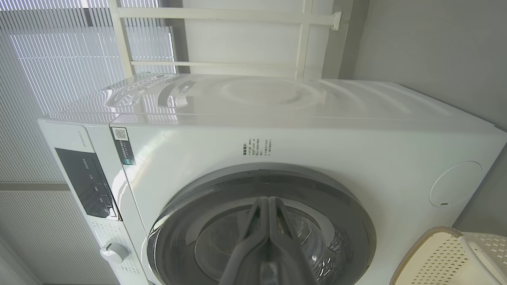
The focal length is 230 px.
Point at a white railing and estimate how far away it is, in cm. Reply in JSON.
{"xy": [305, 17], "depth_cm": 93.6}
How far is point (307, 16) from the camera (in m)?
0.935
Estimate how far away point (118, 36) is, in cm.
91.6
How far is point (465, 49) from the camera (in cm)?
48.1
